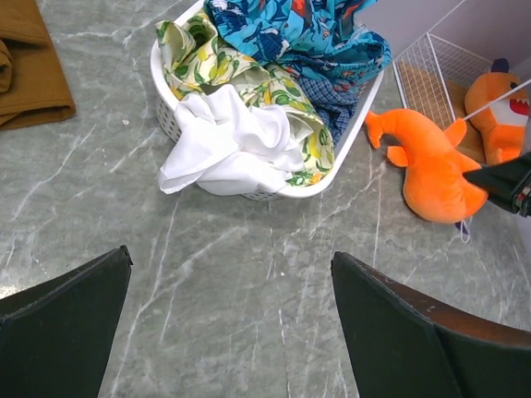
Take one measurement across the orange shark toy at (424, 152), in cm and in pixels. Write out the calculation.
True span: about 18.8 cm
Edges: (409, 109), (448, 222)
Span in the image = sqrt((448 - 409)^2 + (222 - 109)^2) = 120 px
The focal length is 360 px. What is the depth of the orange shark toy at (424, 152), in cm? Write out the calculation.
Distance = focal length * true span / span in the image = 360 * 18.8 / 120 = 56.4 cm
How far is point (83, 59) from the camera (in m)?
0.41
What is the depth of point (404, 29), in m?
0.65
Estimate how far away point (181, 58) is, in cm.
34.5
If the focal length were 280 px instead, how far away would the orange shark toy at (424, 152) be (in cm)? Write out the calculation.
Distance = focal length * true span / span in the image = 280 * 18.8 / 120 = 43.9 cm
